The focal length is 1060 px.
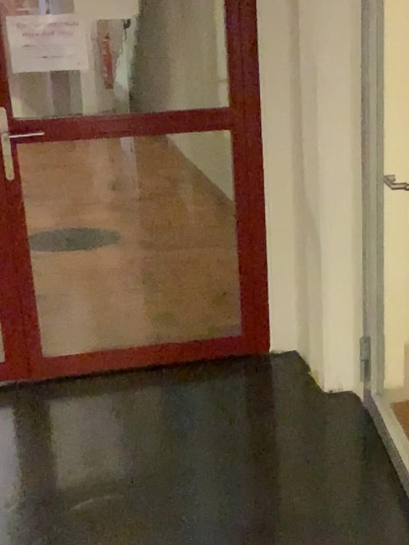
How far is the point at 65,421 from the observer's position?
416 centimetres

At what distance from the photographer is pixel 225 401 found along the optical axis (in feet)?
14.0

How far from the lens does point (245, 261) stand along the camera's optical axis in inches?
181

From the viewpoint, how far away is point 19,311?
4.52 m

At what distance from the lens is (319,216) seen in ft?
14.0

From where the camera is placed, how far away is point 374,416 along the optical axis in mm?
3959

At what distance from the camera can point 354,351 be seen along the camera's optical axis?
163 inches

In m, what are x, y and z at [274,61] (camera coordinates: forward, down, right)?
(4.39, -0.86, 0.29)

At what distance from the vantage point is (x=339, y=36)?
12.9 ft

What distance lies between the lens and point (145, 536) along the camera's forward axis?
3231mm
